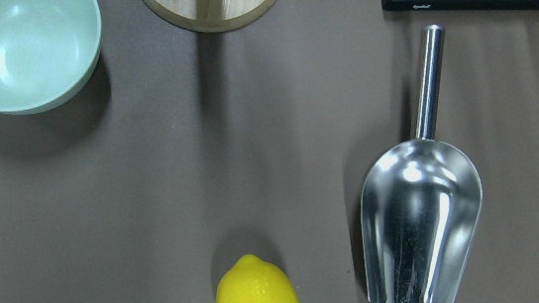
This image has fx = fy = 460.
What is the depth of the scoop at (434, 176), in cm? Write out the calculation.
Physical size ≈ 8.8 cm
Edge pixels: (376, 161), (482, 189)
Apparent size = √((482 - 376)² + (189 - 161)²) = 110 px
Depth = focal length × physical size / apparent size = 460 × 8.8 / 110 = 36.8 cm
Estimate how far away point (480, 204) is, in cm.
36.9
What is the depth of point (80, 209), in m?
0.388
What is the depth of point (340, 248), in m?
0.394
